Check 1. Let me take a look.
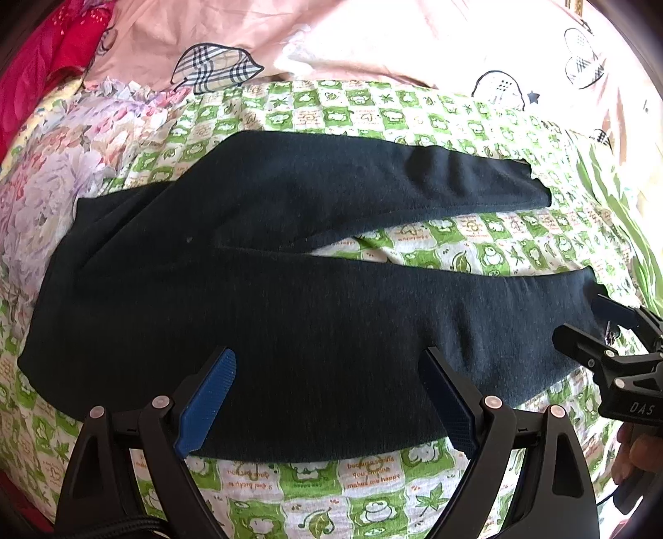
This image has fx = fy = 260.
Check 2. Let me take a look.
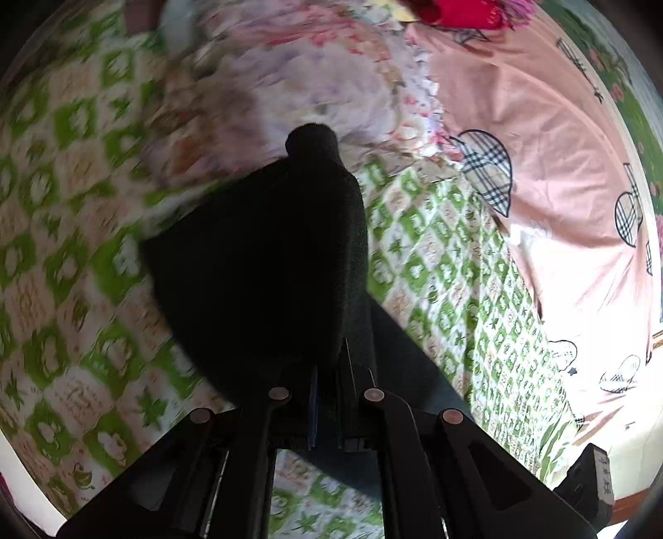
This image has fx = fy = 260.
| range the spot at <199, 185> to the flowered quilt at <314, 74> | 15 centimetres. |
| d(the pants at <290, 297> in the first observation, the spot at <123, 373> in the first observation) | 15 centimetres. |
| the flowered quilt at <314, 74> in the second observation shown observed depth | 19 centimetres. |
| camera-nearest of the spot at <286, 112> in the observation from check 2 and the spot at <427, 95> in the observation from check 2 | The spot at <286, 112> in the observation from check 2. |
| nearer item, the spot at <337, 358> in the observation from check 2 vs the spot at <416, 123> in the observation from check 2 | The spot at <337, 358> in the observation from check 2. |
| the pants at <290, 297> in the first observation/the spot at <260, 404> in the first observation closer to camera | The spot at <260, 404> in the first observation. |
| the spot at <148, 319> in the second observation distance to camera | 14 centimetres. |
